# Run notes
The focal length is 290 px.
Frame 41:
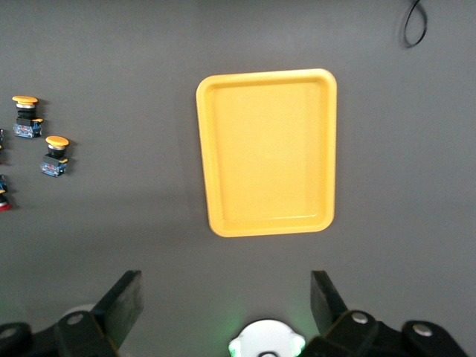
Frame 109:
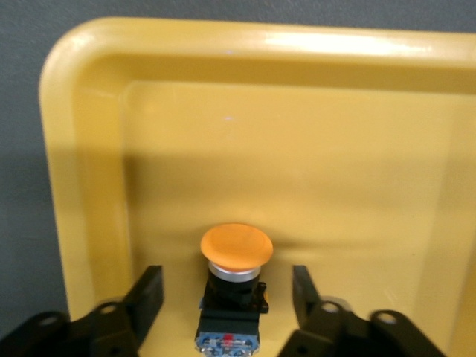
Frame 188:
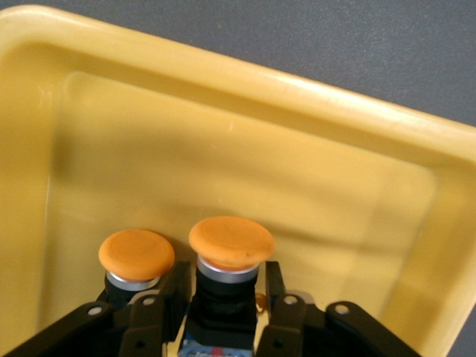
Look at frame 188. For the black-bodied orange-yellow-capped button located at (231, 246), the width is 0.038 metres.
